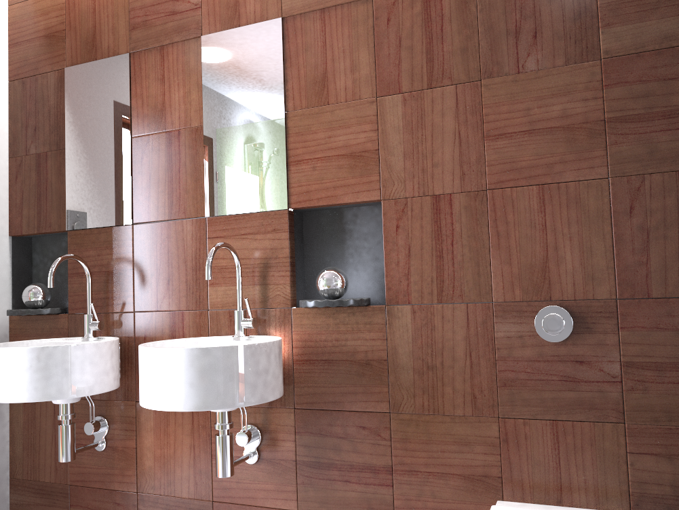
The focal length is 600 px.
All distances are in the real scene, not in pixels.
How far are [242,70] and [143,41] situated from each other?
1.49ft

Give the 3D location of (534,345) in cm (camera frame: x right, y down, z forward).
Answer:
(53, 25, 164)

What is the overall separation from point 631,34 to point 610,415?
99cm

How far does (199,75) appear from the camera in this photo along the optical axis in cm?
210

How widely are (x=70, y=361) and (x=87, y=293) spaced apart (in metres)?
0.38

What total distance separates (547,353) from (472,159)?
0.58 meters

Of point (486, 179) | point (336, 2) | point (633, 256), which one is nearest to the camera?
point (633, 256)

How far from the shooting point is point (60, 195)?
2325mm

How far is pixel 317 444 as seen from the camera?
6.14 ft

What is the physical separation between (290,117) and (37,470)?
65.3 inches

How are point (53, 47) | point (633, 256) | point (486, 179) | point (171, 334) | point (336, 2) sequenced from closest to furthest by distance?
1. point (633, 256)
2. point (486, 179)
3. point (336, 2)
4. point (171, 334)
5. point (53, 47)

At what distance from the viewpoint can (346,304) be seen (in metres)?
1.77

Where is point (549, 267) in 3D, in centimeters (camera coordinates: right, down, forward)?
(57, 3, 163)

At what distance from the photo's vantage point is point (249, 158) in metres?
2.00

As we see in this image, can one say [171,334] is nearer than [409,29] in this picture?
No

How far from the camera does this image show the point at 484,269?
170 centimetres

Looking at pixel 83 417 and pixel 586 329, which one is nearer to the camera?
pixel 586 329

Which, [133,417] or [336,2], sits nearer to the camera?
[336,2]

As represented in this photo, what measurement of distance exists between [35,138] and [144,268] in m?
0.76

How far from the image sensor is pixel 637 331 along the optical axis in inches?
60.5

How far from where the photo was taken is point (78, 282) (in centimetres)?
227

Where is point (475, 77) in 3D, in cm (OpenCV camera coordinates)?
(39, -51, 173)

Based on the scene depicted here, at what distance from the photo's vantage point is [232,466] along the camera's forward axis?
5.91ft
